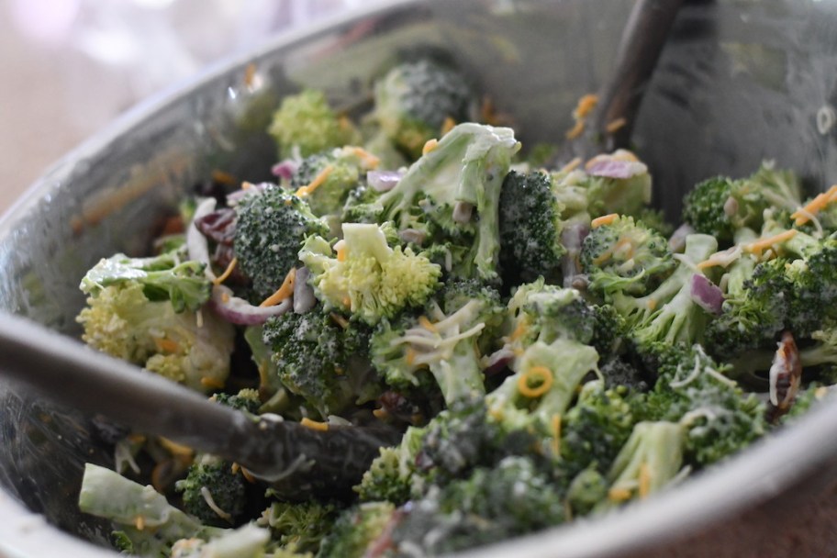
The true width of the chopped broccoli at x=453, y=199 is 0.037 metres.
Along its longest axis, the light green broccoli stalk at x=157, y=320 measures 0.049 metres.
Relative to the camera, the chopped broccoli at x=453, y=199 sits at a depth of 0.326 metres.
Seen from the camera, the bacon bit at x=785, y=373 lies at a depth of 0.307 metres.
